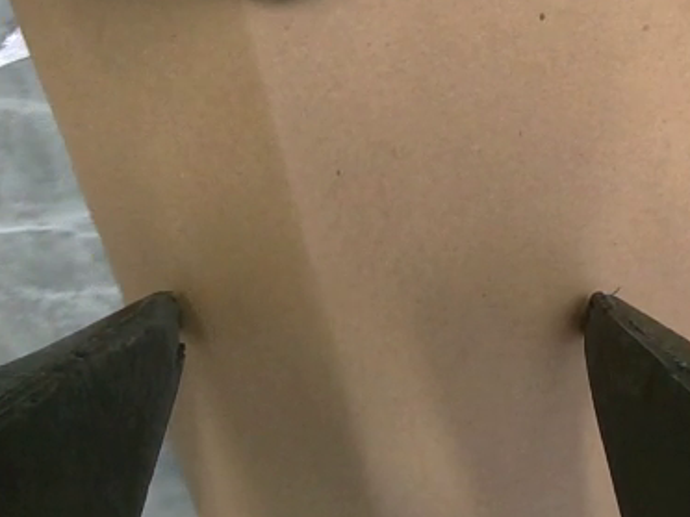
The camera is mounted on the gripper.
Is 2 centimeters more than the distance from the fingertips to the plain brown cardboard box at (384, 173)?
no

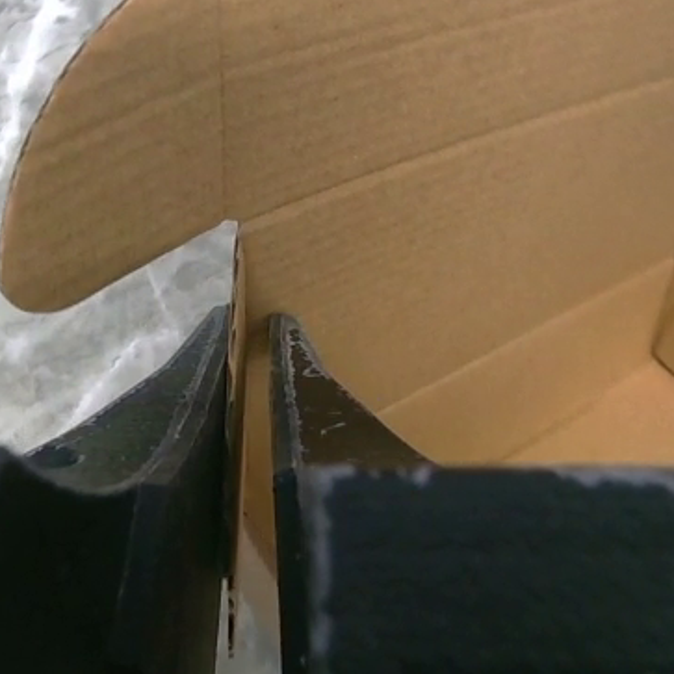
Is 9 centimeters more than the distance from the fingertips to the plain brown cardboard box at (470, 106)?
yes

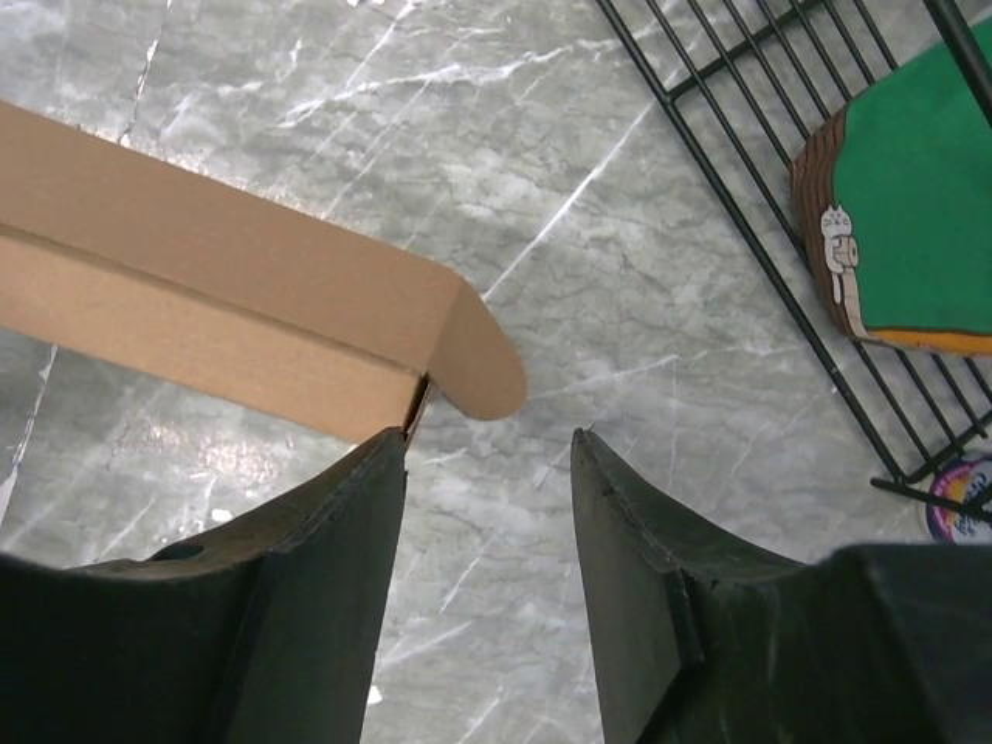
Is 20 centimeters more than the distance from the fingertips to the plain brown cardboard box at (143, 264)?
yes

